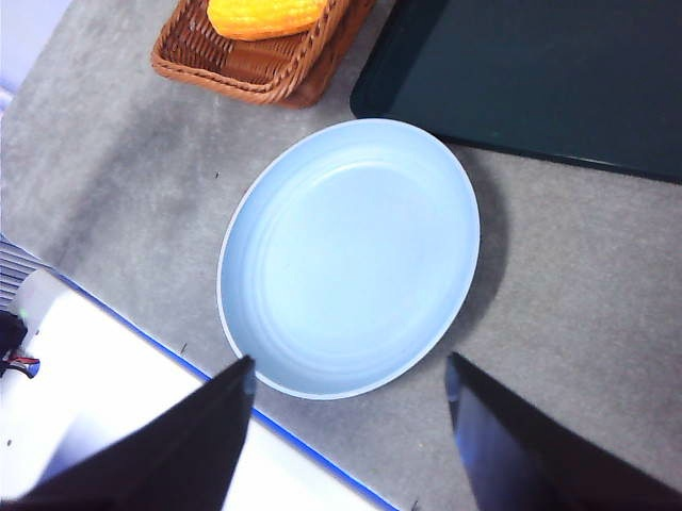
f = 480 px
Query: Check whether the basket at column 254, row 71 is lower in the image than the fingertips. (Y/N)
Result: N.
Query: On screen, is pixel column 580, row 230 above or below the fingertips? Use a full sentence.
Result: In the photo, pixel column 580, row 230 is above the fingertips.
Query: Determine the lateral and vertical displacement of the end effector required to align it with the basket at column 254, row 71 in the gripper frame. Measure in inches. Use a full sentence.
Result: The in-plane displacement from the gripper axis to the basket at column 254, row 71 amounts to 3.5 inches left and 2.7 inches up.
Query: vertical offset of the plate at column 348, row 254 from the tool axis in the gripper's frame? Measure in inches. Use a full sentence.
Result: The TCP, moving up or down in the gripper frame to center on the plate at column 348, row 254, needs to go 2.1 inches down.
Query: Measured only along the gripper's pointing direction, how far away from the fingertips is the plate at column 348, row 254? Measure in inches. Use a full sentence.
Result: Ignoring sideways offset, the plate at column 348, row 254 is ahead of the fingertips along the tool axis by 8.5 inches.
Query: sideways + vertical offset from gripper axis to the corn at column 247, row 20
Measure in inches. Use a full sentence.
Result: In the gripper frame, pointing the fingers straight at the corn at column 247, row 20 calls for a shift of 3.4 inches left and 4.3 inches up.
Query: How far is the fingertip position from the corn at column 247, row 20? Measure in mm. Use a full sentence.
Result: The straight-line distance between the gripper tips and the corn at column 247, row 20 is 372 millimetres.
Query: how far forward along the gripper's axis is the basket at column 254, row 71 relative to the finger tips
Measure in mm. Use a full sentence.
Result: In the pointing direction, the distance still to close between the jaws and the basket at column 254, row 71 is 376 millimetres.
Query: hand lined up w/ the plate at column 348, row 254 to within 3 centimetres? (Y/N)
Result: N
